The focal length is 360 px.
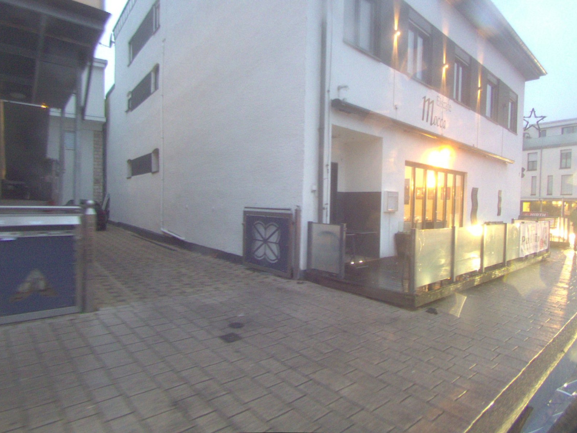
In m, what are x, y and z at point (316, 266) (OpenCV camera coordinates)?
(0.52, 0.87, 6.57)

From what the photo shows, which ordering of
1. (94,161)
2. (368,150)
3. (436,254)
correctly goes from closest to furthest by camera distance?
(436,254) → (368,150) → (94,161)

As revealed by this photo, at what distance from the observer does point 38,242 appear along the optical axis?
13.5 feet

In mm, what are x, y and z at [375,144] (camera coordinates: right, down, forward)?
(2083, -1657, 8616)

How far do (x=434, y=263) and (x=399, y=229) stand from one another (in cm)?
364

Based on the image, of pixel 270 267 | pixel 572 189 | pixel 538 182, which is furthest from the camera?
pixel 538 182

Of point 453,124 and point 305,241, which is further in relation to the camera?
point 453,124

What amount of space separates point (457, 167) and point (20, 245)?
11330 mm

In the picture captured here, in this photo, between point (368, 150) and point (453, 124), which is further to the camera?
point (453, 124)

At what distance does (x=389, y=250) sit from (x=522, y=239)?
3.13 metres

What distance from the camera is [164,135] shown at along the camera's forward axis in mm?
13122

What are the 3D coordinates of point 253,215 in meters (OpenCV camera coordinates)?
(-0.77, -0.02, 7.81)

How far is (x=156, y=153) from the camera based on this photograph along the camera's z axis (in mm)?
14609

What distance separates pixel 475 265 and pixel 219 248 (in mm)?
5952

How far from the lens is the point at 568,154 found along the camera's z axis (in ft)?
149

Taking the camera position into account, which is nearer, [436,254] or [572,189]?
[436,254]

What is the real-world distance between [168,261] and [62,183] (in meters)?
17.3

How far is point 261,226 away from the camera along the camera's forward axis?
7778 millimetres

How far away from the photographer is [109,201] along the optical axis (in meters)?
22.2

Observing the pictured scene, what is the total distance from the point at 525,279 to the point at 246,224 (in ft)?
19.8

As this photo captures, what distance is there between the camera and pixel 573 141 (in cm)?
4501

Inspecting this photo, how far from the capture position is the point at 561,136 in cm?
4605

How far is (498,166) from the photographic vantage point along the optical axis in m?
14.3
